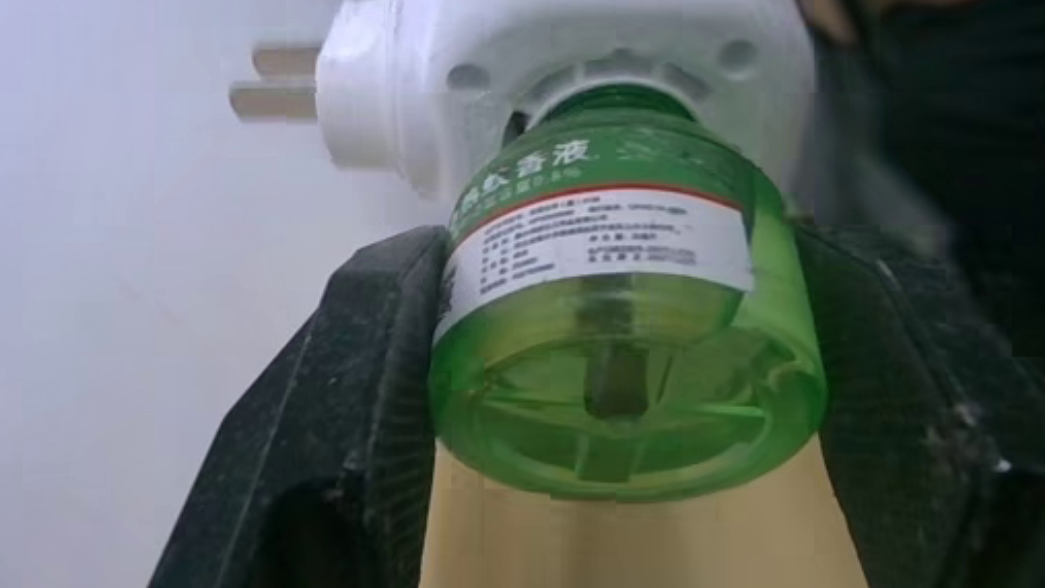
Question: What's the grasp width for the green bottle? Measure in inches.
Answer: 1.4

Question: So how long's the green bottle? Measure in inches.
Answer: 1.9

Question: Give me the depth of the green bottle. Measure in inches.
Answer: 2.8

